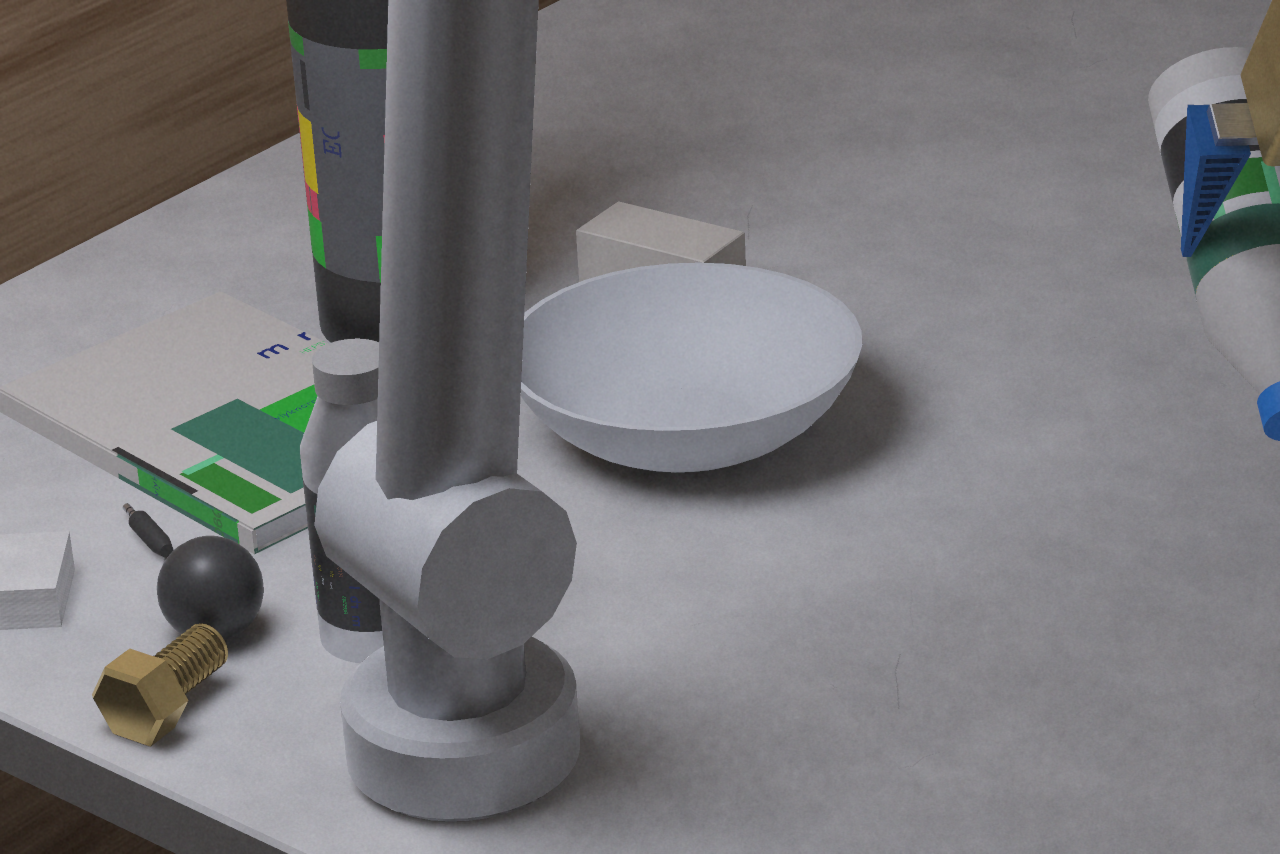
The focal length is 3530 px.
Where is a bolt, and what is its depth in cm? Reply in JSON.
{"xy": [157, 684], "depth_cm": 135.0}
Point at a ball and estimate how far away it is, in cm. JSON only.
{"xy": [210, 586], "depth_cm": 139.7}
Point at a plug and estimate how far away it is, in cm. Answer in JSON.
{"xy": [149, 531], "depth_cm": 148.6}
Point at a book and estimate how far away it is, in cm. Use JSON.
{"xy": [189, 414], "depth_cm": 156.7}
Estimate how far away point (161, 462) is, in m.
1.530
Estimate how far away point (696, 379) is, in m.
1.590
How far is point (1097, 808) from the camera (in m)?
1.295
